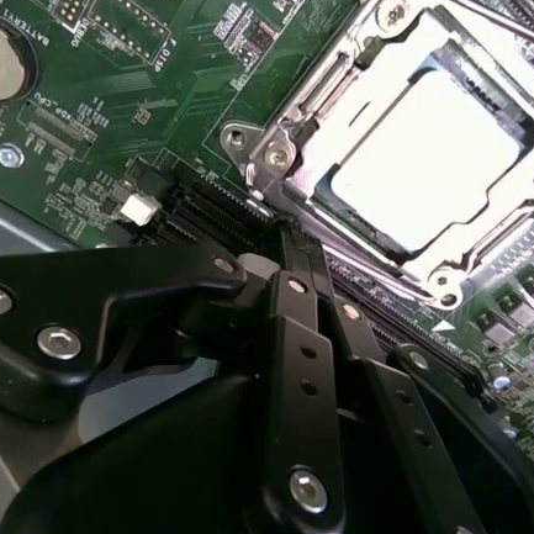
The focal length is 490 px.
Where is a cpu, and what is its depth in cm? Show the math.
Position in the image: (423, 153)
Edges: (375, 227), (482, 107)
Span in pixels = √((482 - 375)² + (227 - 107)²) = 161 px
True span ≈ 4.4 cm
Distance = focal length × true span / span in pixels = 490 × 4.4 / 161 = 13.4 cm
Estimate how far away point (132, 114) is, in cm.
14.4
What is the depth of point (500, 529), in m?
0.088
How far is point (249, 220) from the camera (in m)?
0.159
